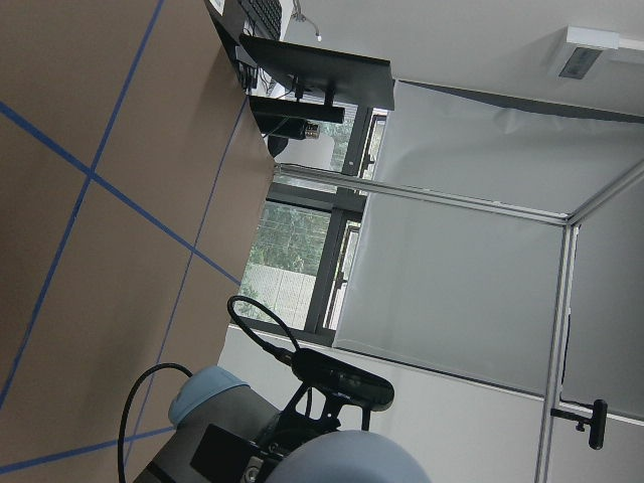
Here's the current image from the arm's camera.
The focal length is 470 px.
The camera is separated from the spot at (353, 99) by 127 centimeters.
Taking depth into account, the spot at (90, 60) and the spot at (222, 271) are 71 centimeters apart.
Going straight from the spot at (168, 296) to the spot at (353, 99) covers 71 centimeters.
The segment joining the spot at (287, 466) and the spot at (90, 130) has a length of 53 centimeters.
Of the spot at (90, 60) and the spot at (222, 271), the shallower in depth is the spot at (90, 60).
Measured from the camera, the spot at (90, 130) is 63 centimeters away.
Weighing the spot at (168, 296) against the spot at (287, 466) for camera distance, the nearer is the spot at (287, 466).
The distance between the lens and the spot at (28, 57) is 51 centimeters.
